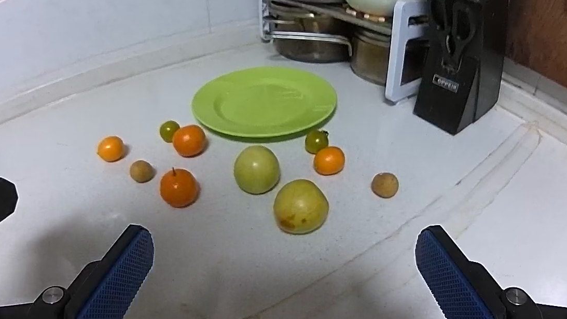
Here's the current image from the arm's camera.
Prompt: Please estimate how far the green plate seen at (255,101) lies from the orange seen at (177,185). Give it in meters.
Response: 0.228

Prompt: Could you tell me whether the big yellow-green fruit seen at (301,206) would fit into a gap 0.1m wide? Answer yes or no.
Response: yes

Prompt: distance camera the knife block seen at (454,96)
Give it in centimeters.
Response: 39.9

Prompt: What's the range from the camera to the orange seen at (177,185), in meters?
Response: 0.305

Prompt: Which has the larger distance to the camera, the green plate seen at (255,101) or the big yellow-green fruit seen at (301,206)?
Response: green plate

